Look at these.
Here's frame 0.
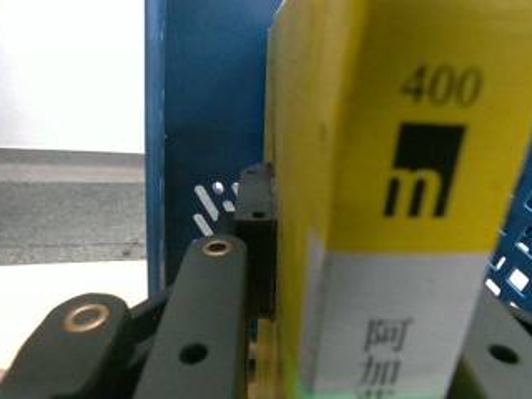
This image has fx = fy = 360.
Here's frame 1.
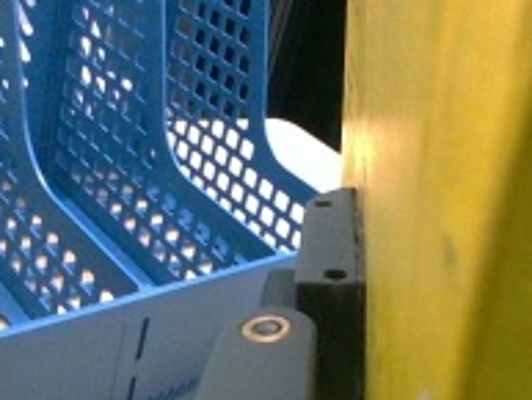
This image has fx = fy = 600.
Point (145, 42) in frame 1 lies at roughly 38.6 centimetres from the camera.
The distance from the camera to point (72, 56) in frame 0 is 133.1 centimetres.
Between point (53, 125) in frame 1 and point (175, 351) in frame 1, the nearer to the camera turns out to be point (175, 351) in frame 1.
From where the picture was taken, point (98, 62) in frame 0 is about 135.6 centimetres away.
